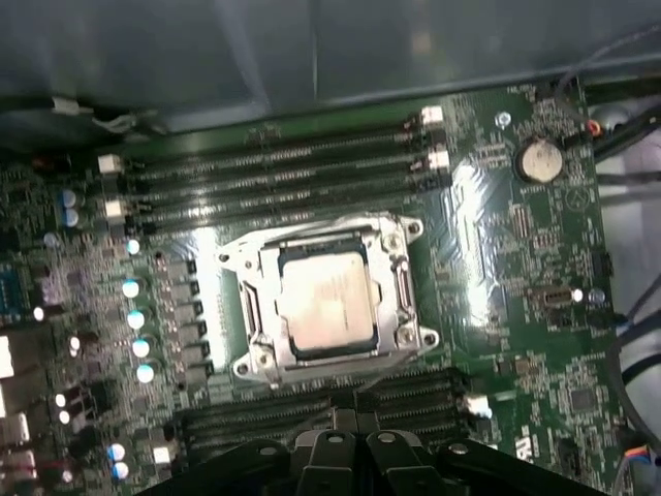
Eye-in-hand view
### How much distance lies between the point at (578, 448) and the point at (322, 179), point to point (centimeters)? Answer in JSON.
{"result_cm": 19.2}

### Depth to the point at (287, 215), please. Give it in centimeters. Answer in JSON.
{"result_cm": 20.2}

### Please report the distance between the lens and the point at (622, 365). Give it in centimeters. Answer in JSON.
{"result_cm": 22.0}

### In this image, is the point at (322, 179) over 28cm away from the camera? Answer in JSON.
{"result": false}

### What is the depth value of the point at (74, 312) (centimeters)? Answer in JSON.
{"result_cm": 20.3}

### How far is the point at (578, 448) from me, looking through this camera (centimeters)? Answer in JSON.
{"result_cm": 21.0}

